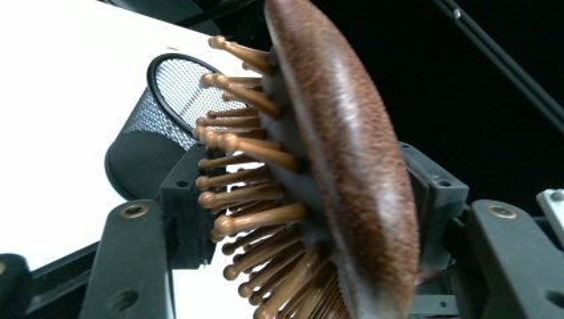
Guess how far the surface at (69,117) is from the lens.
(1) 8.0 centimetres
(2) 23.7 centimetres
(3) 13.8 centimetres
(2)
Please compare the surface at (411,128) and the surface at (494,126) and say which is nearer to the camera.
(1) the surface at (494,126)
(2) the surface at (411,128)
(1)
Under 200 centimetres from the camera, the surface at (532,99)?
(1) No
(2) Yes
(2)
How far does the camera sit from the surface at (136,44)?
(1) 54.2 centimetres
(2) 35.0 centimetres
(2)
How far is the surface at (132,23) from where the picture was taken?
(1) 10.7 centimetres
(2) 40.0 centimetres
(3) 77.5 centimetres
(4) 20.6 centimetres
(2)
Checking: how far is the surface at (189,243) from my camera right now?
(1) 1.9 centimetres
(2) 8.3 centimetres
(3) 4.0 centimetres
(2)
